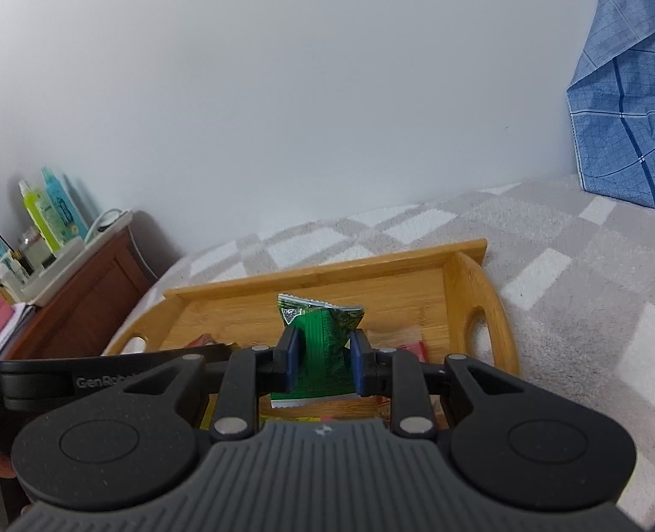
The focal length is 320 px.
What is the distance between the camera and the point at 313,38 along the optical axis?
360 mm

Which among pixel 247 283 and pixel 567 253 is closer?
pixel 567 253

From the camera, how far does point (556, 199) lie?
325mm

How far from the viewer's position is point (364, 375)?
9.5 cm

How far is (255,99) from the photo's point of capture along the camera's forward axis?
1.408 ft

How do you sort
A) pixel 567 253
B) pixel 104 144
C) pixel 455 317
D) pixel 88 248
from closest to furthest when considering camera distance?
1. pixel 455 317
2. pixel 567 253
3. pixel 88 248
4. pixel 104 144

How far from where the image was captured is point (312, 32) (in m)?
0.354

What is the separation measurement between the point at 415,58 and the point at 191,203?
0.464m

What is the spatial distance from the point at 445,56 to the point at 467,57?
0.108 ft

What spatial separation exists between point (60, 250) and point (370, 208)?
0.601m

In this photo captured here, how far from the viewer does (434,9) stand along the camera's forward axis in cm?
30.4

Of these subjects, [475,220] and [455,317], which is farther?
[475,220]

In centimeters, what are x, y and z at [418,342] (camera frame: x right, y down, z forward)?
(6.2, 5.2, 20.7)

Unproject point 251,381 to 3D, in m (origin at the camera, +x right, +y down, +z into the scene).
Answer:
(-0.020, 0.030, 0.077)

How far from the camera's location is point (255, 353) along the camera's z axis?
0.096m

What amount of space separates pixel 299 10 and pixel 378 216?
1.070ft

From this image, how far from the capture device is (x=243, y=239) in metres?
0.549

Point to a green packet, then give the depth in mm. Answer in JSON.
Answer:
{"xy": [324, 340], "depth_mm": 134}
